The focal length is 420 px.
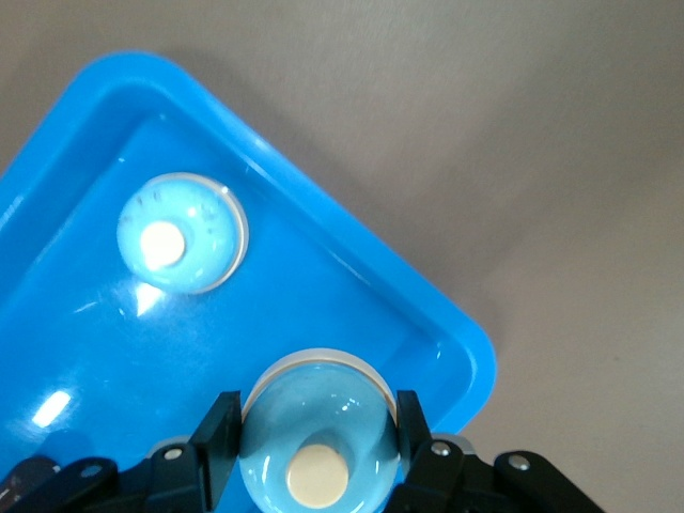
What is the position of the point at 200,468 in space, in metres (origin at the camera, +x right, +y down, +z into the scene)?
(-0.040, 0.058, 0.113)

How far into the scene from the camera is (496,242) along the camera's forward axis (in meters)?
0.245

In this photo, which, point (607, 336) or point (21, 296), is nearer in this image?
point (21, 296)

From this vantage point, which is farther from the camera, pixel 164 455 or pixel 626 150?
pixel 626 150

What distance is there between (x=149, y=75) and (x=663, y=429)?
1.227 feet

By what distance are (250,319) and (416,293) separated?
0.098 m

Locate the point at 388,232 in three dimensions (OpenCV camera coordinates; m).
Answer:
(0.025, -0.015, 0.240)

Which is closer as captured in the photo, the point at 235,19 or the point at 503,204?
the point at 235,19

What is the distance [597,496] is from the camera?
0.284 meters

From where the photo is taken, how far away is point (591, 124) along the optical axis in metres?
0.235

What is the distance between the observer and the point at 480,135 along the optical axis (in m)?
0.233

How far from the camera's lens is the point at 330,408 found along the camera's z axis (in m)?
0.135

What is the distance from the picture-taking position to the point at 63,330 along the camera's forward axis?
0.771 feet

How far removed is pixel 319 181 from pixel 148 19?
0.120 m

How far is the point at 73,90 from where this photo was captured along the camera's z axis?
182mm

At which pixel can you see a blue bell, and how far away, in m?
[317,442], 0.127 m

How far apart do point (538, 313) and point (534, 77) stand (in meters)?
0.138

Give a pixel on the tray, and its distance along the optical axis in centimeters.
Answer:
(353, 282), 24.1 centimeters

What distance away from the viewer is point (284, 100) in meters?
0.223
